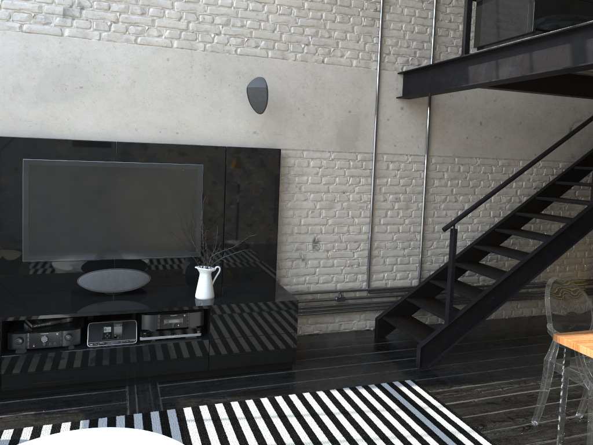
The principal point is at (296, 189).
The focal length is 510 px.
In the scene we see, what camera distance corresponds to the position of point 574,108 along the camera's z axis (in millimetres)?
5647

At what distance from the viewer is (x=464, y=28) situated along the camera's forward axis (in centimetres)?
399

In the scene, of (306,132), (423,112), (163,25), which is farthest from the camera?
(423,112)

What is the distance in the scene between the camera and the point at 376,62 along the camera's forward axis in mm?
4822

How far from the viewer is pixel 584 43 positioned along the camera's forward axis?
9.89 feet

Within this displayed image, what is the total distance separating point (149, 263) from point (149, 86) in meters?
1.45

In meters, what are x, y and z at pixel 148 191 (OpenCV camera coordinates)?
(-1.18, 0.02, 4.07)

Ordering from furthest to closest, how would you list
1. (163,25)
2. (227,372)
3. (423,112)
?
(423,112) > (163,25) > (227,372)

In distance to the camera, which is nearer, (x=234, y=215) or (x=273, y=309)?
(x=273, y=309)

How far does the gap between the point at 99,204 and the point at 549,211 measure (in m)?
4.63

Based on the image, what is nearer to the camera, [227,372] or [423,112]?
[227,372]

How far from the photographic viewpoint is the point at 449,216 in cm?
523

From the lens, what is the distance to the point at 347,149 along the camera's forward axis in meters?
4.79

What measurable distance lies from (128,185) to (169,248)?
0.60 m

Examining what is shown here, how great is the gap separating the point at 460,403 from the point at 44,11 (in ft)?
13.7

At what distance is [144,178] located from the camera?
405cm

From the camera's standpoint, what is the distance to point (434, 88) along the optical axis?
14.6 ft

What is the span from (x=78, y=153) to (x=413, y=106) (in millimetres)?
3050

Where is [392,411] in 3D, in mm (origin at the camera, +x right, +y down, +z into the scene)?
(634, 1472, 3392)

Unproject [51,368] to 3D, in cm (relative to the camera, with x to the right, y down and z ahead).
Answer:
(-164, 120, 343)

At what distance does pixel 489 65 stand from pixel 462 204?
73.0 inches

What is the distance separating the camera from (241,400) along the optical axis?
11.5 feet

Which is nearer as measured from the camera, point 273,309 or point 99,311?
point 99,311
